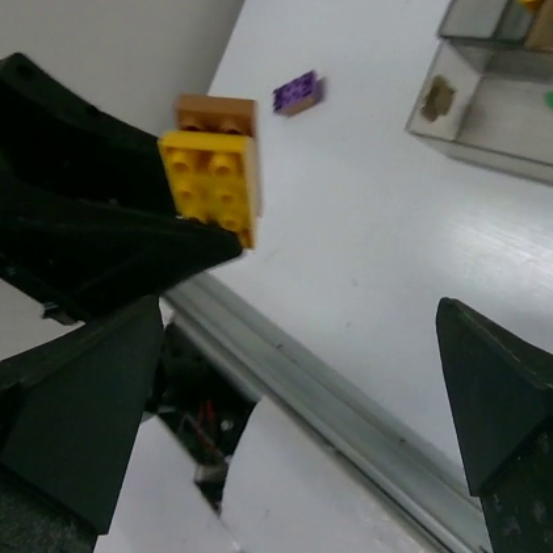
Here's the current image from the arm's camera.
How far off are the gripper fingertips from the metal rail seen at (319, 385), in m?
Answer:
0.376 meters
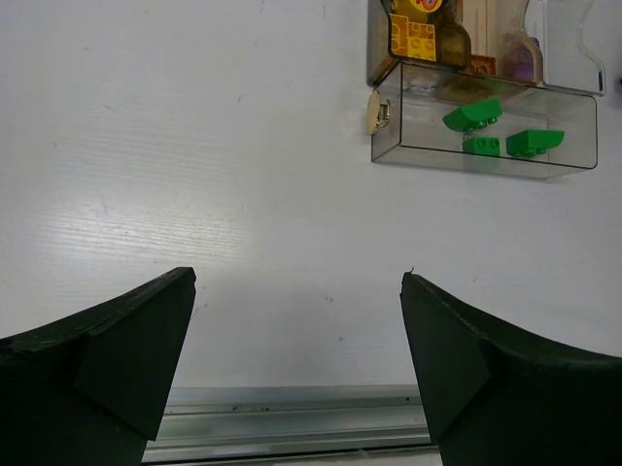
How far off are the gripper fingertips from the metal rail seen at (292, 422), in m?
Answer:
0.266 meters
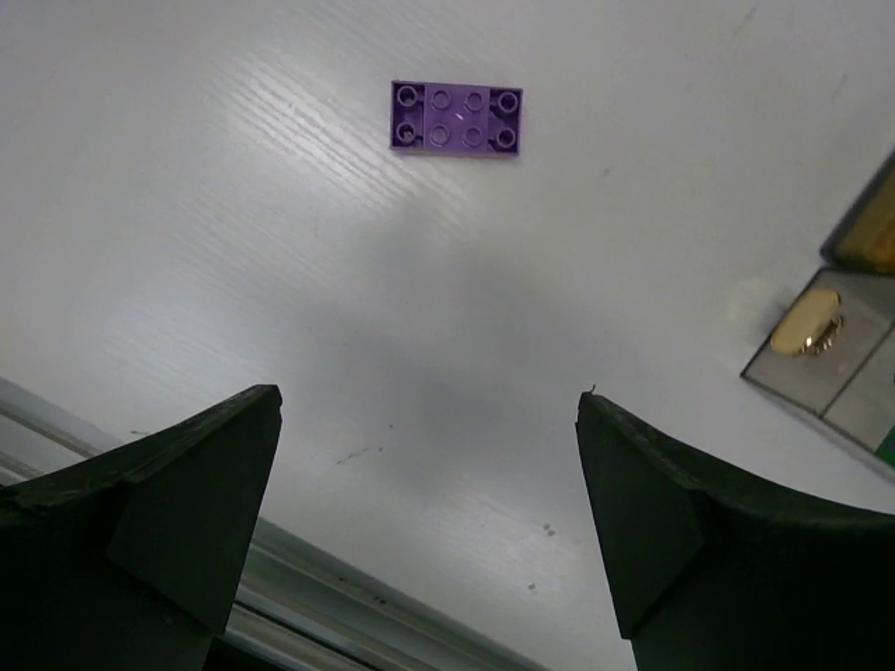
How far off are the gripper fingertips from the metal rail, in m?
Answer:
0.259 meters
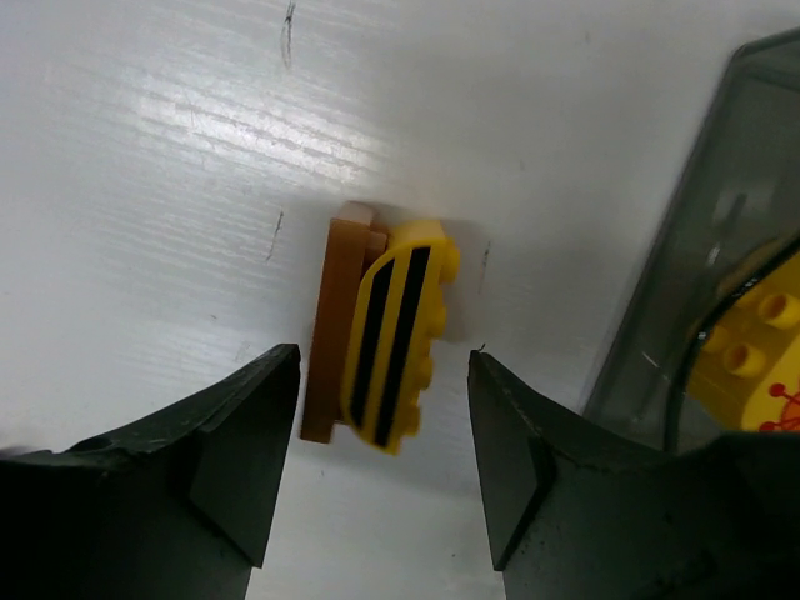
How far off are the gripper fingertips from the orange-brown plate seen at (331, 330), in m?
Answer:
0.028 meters
